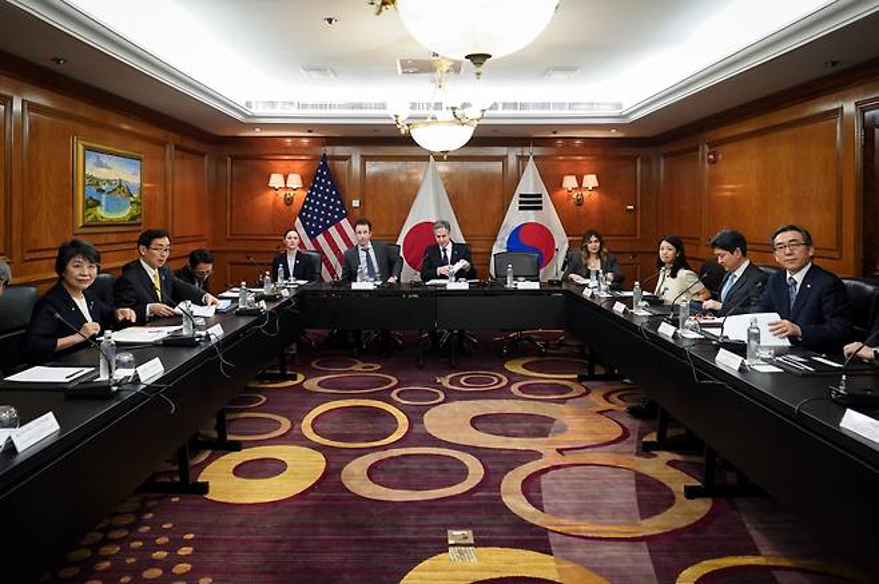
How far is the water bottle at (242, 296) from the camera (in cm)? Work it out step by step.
Opposite edges: (242, 281), (242, 308)
Physical size ~ 18.9 cm
Apparent size = 308 - 281 = 27 px
Focal length ~ 660 px
Depth = focal length * physical size / apparent size = 660 * 18.9 / 27 = 462.0 cm
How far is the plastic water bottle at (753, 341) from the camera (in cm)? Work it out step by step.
Opposite edges: (753, 318), (752, 363)
Physical size ~ 19.2 cm
Apparent size = sqrt((753 - 752)**2 + (363 - 318)**2) = 45 px
Depth = focal length * physical size / apparent size = 660 * 19.2 / 45 = 281.6 cm
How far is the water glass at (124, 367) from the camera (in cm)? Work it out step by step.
Opposite edges: (126, 351), (123, 383)
Physical size ~ 12.7 cm
Apparent size = sqrt((126 - 123)**2 + (383 - 351)**2) = 32 px
Depth = focal length * physical size / apparent size = 660 * 12.7 / 32 = 261.9 cm
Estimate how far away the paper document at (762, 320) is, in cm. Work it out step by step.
Opposite edges: (723, 337), (785, 337)
Physical size ~ 30.2 cm
Apparent size = 785 - 723 = 62 px
Depth = focal length * physical size / apparent size = 660 * 30.2 / 62 = 321.5 cm
